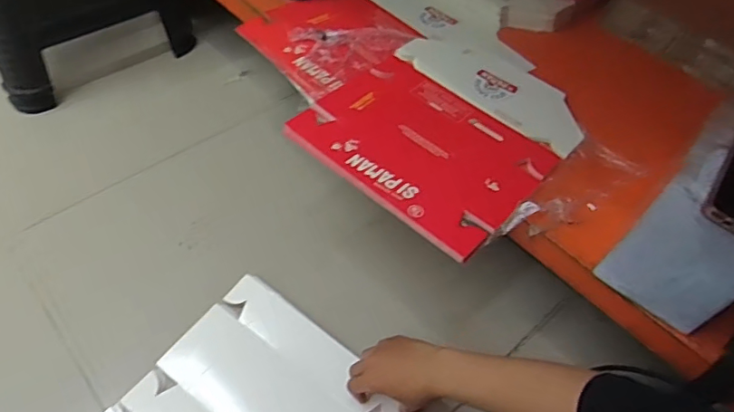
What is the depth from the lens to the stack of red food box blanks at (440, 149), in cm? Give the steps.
Edge pixels: (339, 88), (523, 219)
Actual size parallel to the image plane ≈ 30.3 cm
Size in pixels = √((523 − 339)² + (219 − 88)²) = 226 px
Focal length ≈ 530 px
Depth = focal length × actual size / size in pixels = 530 × 30.3 / 226 = 71.1 cm
